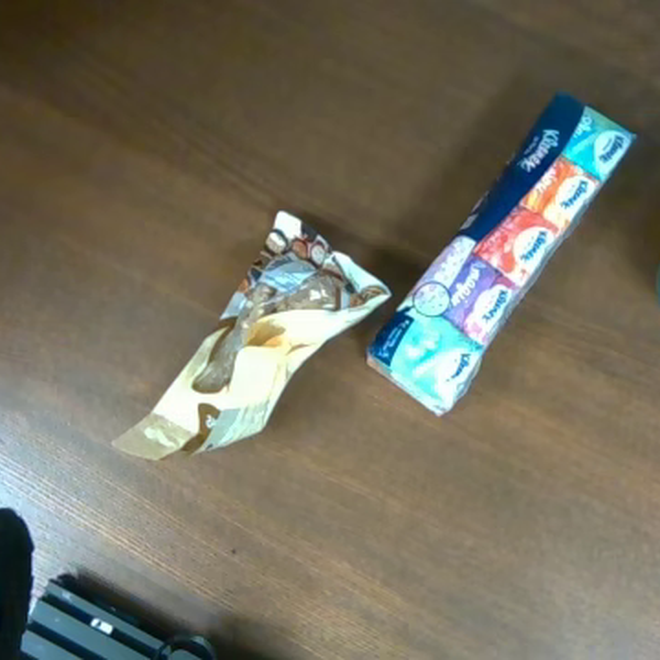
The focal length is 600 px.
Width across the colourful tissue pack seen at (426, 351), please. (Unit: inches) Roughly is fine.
The colourful tissue pack seen at (426, 351): about 3 inches.
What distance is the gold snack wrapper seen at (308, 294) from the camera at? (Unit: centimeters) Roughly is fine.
Roughly 43 centimeters from the viewpoint.
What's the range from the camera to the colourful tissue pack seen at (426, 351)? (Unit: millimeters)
I'd estimate 419 millimeters.
